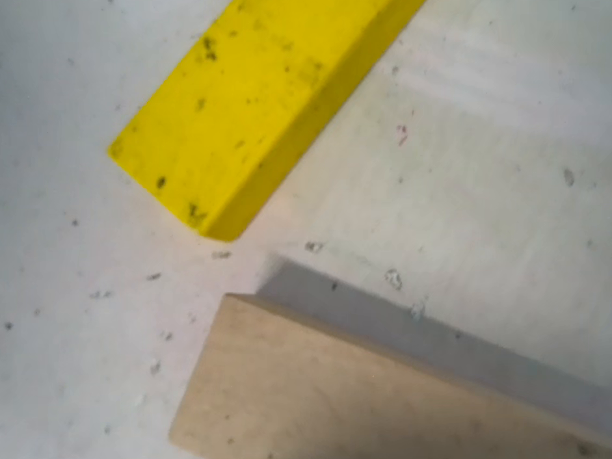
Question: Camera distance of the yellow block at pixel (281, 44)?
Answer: That's 10.7 cm.

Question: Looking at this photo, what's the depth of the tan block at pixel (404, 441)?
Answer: 8.2 cm.

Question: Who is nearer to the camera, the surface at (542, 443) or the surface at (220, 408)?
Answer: Pretty sure it's the surface at (542, 443).

